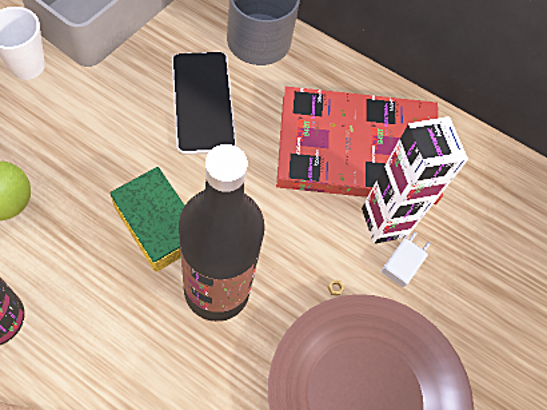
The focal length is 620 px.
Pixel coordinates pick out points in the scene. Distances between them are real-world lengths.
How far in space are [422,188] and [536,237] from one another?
9.36 inches

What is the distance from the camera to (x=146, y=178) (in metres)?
0.72

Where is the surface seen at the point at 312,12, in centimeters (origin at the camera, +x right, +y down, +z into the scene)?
(6.3, -31.1, 101.1)

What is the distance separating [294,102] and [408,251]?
0.24m

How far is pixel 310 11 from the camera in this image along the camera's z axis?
101.2 centimetres

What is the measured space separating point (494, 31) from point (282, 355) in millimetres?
513

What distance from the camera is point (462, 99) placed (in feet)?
3.21

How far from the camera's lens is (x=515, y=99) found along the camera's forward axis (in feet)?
3.02

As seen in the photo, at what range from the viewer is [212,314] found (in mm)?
675

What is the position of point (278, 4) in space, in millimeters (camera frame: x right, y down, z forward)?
(6, -278, 863)

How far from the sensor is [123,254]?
2.368ft

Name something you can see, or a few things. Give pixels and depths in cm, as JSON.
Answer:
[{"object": "plug", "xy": [404, 261], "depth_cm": 73.6}, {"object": "box", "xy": [412, 178], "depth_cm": 61.8}]

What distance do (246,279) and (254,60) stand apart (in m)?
0.37

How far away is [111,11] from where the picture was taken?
2.562ft

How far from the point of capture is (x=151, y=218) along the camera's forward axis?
27.62 inches
